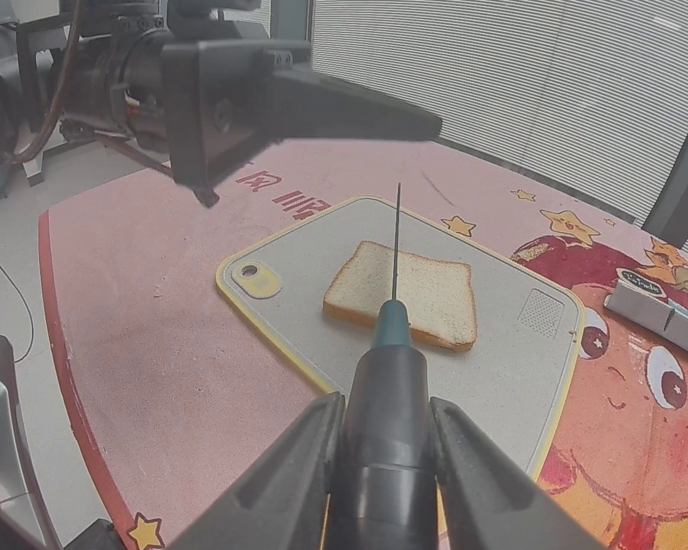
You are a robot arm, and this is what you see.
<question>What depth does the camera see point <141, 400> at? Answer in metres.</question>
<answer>Roughly 0.167 m from the viewpoint.</answer>
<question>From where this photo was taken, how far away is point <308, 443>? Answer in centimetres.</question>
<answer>It's roughly 6.9 cm from the lens.</answer>
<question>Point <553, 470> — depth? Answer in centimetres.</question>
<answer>Point <553, 470> sits about 13.5 cm away.</answer>
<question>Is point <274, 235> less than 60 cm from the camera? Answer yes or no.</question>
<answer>yes</answer>
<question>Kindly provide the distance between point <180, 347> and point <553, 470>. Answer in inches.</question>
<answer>Somewhere around 9.4 in.</answer>
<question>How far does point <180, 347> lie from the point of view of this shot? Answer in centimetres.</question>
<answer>Its depth is about 19.7 cm.</answer>
